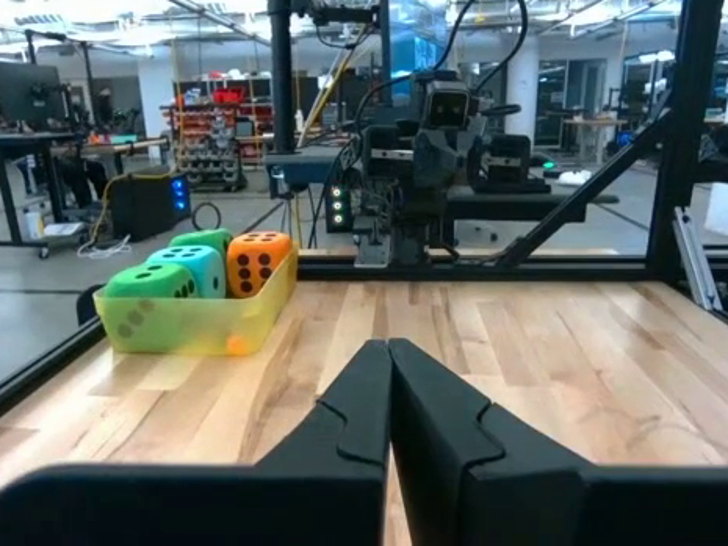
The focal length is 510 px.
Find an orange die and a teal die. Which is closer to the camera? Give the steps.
Orange die: at (260, 249), depth ≈ 68.9 cm
Teal die: at (198, 257), depth ≈ 62.0 cm
Depths: 62.0 < 68.9
Closer to the camera: teal die
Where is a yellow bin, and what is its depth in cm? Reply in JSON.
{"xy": [166, 326], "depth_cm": 53.8}
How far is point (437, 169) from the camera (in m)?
0.56
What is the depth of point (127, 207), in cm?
442.8
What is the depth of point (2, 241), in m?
4.34
